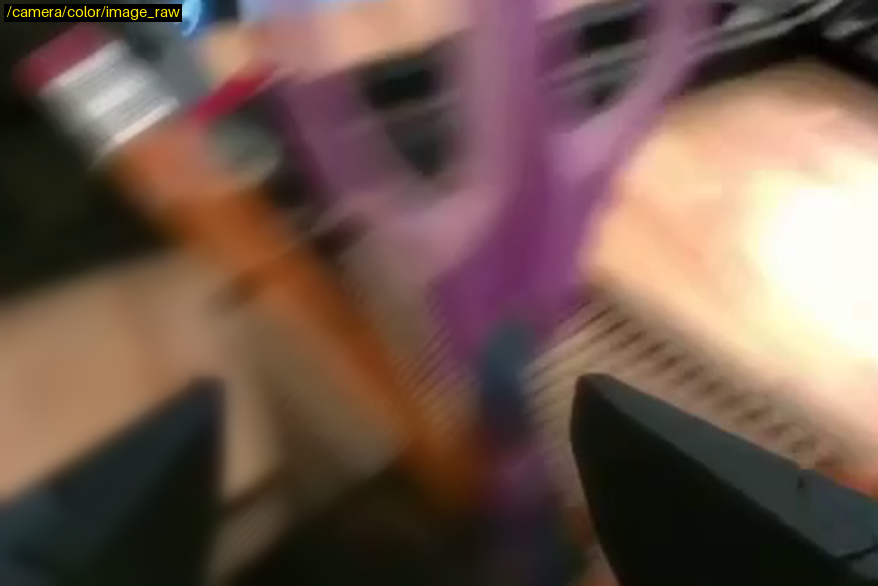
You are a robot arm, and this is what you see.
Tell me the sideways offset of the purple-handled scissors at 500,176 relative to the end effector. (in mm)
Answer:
right 13 mm
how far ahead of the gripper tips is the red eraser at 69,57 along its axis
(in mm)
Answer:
149 mm
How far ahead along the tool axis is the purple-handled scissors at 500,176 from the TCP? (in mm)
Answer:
18 mm
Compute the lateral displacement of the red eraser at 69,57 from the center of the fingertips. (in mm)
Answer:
left 96 mm
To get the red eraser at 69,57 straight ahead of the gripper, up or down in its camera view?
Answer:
up
